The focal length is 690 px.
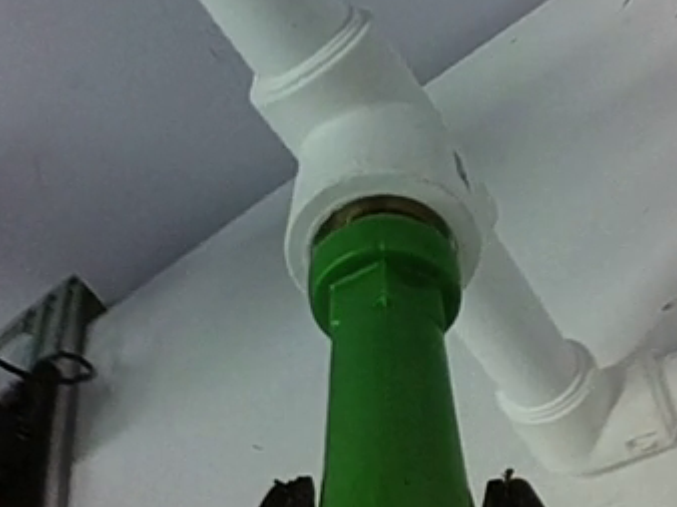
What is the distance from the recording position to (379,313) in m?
0.106

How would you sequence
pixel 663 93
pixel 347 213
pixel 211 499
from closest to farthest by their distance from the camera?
pixel 347 213, pixel 211 499, pixel 663 93

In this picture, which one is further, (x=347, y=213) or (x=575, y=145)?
(x=575, y=145)

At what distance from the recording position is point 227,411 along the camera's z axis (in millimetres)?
381

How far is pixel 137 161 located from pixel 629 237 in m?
0.401

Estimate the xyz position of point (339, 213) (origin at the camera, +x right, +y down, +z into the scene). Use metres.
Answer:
(0.000, -0.007, 0.125)

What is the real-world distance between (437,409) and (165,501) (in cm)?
30.3

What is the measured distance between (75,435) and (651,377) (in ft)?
1.271

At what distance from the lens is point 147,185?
1.860 ft

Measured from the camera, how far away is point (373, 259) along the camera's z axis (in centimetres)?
11.6

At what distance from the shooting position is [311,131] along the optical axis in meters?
0.141

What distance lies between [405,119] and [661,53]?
0.333 meters

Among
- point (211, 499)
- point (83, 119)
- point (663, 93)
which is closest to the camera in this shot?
point (211, 499)

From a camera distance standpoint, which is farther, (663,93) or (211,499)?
(663,93)

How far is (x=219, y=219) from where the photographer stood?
1.947ft

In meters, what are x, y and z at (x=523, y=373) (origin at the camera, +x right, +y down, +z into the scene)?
(0.052, 0.035, 0.192)

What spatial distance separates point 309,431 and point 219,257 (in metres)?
0.227

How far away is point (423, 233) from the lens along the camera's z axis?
118 millimetres

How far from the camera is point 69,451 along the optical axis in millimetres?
439

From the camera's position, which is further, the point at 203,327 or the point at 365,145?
the point at 203,327

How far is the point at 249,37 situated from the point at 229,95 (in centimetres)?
42.7

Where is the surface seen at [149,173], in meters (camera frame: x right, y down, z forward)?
(-0.159, -0.064, 0.562)

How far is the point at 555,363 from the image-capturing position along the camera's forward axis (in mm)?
192
